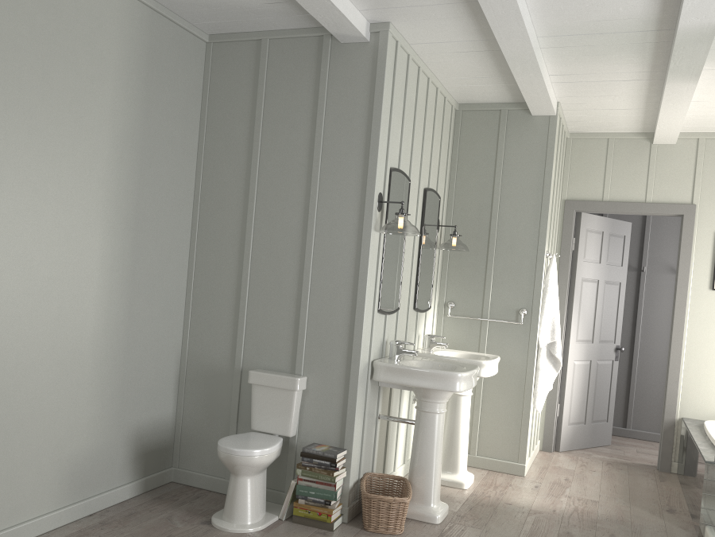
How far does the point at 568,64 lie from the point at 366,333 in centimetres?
209

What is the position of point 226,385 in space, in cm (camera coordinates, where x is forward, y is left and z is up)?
(419, 80, -71)

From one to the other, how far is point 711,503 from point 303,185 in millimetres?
3062

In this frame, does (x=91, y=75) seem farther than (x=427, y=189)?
No

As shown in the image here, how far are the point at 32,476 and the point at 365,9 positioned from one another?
2.88 metres

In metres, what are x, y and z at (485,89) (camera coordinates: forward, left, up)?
(5.11, -0.91, 1.27)

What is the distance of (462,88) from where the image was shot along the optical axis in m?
5.13

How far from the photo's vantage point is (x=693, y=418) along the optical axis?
5868 mm

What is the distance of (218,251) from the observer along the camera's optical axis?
4246 mm

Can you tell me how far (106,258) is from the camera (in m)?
3.59

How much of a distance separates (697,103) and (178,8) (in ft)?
11.8

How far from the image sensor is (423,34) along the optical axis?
408 cm

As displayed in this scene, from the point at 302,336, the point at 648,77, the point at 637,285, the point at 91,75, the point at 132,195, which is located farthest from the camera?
the point at 637,285

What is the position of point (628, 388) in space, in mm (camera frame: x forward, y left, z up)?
(7257, -2718, -1213)

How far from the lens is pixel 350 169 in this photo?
397cm

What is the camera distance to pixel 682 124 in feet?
17.5

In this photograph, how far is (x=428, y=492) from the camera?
161 inches

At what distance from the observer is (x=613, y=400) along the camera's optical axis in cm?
675

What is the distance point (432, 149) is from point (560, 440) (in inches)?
115

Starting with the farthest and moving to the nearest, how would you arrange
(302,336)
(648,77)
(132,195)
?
(648,77) > (302,336) > (132,195)

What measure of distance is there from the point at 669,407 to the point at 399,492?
2.90m

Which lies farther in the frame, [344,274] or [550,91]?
[550,91]

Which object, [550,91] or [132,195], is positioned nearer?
[132,195]
